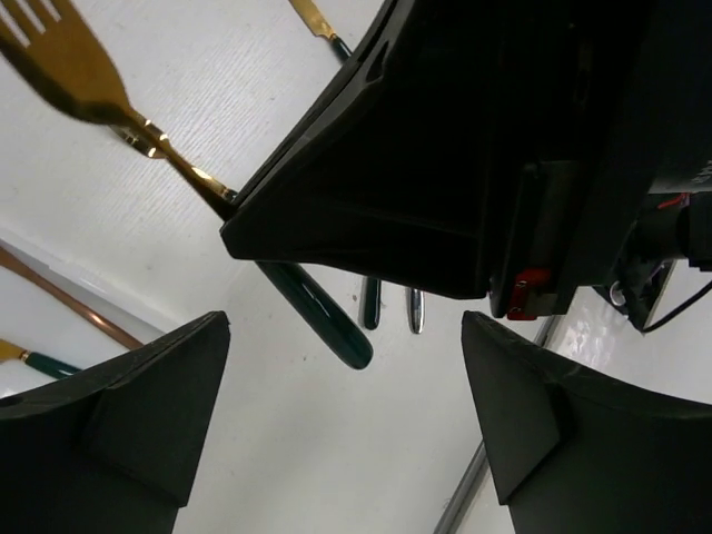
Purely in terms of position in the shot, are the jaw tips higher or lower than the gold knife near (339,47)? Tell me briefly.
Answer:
In the shot, the jaw tips appear lower than the gold knife near (339,47).
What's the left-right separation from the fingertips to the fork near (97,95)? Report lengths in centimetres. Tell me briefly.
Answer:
I'd say 5.9 centimetres to the left.
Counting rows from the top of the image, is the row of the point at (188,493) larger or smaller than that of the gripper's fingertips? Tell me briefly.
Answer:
The row number is larger for the point at (188,493).
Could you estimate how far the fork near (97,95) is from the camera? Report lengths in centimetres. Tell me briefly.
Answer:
The depth is 10.7 centimetres.
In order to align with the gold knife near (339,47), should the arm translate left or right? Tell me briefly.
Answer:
The answer is left.
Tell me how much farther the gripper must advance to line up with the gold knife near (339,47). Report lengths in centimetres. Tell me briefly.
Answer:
That'd be 32.0 centimetres.
